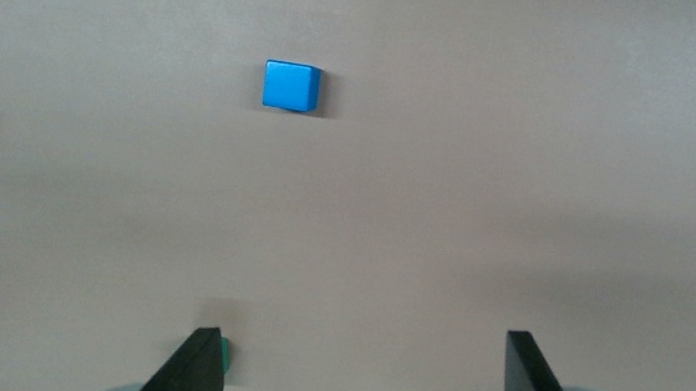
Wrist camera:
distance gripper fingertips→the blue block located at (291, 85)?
40.1 centimeters

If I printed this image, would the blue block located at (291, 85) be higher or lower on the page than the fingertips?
higher

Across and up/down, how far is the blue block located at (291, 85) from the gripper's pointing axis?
10.4 centimeters to the left; 10.6 centimeters up

